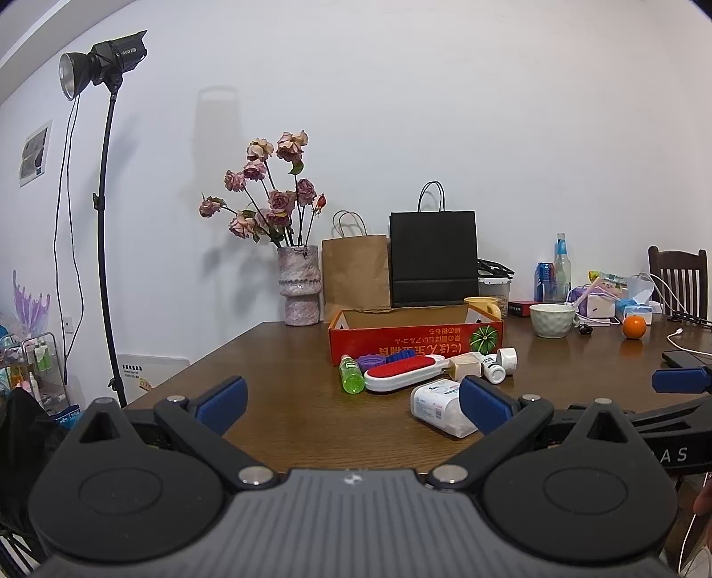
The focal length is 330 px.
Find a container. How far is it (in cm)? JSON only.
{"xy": [495, 287], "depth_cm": 93.9}
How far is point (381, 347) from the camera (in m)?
0.598
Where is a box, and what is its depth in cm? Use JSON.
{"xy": [448, 330], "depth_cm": 58.9}
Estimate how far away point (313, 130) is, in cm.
103.1
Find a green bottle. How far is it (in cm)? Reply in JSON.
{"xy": [352, 380], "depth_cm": 47.9}
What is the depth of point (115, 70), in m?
0.685
